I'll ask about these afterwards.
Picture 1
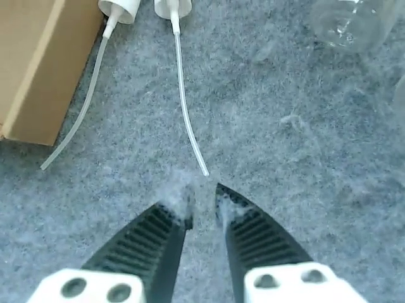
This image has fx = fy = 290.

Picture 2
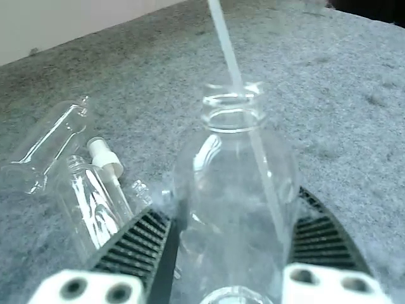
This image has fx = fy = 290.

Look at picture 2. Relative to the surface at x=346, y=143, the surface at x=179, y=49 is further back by 14.3 cm.
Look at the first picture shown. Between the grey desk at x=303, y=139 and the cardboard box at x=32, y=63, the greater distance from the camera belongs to the grey desk.
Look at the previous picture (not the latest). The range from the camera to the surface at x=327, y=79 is 17.4 cm.
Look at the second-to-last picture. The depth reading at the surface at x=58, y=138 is 18.7 cm.
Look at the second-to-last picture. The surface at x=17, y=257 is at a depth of 18.1 cm.
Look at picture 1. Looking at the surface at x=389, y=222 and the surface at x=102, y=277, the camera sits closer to the surface at x=102, y=277.
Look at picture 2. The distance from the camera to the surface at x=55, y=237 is 21.3 cm.
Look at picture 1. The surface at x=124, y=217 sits 17.7 cm from the camera.
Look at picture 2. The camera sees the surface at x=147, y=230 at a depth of 10.4 cm.
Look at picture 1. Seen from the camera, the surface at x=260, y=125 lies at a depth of 17.5 cm.
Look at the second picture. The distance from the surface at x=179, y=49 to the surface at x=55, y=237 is 31.4 cm.
